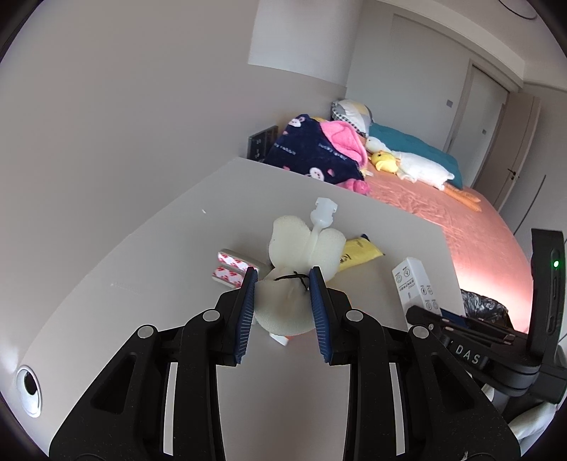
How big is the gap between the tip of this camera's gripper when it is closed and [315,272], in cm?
2.6

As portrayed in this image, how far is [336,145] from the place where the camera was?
0.567m

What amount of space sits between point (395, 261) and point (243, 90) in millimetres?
426

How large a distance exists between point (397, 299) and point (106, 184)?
14.96 inches

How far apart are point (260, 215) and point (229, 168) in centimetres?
16.7

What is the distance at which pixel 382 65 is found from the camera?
1.996m

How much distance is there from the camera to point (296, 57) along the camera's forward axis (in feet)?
1.799

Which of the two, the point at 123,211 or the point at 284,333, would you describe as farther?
the point at 123,211

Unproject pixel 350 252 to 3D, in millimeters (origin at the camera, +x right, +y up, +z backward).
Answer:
(81, -33, -262)

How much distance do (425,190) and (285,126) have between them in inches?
45.50

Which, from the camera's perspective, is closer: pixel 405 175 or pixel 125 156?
pixel 125 156

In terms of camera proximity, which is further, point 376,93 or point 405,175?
point 376,93

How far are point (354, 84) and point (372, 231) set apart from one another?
274.0 centimetres

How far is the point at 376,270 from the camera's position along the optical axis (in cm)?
27.6

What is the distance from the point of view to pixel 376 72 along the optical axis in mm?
2080

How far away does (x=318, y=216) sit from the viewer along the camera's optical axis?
0.156 metres

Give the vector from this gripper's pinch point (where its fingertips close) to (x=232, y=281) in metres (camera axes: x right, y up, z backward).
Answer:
(-0.053, -0.022, -0.085)

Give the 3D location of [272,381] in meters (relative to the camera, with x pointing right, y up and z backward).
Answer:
(-0.011, -0.135, -0.154)

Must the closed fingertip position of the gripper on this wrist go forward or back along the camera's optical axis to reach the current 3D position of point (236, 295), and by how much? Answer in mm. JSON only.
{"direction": "back", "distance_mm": 42}

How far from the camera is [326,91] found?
3.949 ft

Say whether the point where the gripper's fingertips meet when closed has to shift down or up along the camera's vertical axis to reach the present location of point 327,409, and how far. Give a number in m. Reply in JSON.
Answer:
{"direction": "down", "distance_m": 0.125}

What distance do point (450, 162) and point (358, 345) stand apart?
2.166m

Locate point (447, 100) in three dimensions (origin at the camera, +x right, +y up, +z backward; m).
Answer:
(2.154, 1.655, -1.927)

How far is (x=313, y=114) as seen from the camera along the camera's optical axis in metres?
1.071

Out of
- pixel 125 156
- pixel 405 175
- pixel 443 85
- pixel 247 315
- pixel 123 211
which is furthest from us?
pixel 443 85

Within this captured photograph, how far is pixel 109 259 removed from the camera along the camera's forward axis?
0.209 meters

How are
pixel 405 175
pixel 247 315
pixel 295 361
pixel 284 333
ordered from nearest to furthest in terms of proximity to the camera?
1. pixel 247 315
2. pixel 284 333
3. pixel 295 361
4. pixel 405 175
